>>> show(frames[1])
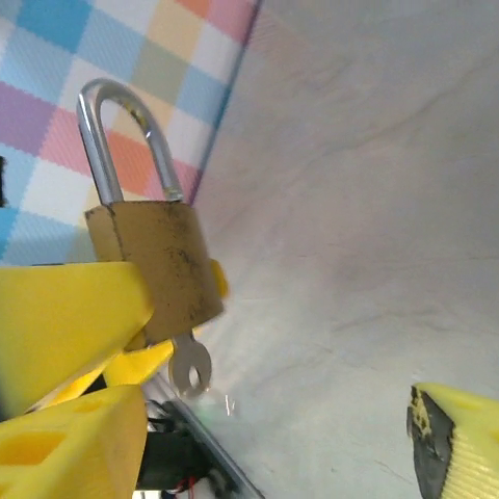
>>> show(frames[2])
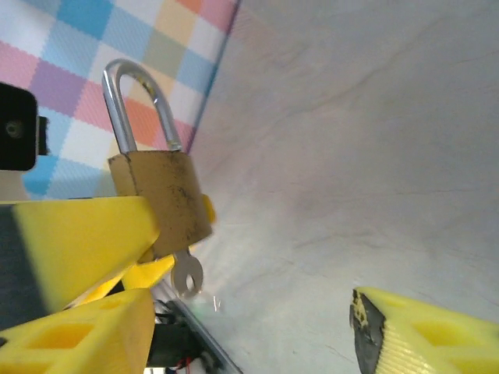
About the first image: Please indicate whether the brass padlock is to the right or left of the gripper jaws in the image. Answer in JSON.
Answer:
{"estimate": "left"}
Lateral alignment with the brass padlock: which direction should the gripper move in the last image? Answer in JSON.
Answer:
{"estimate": "left"}
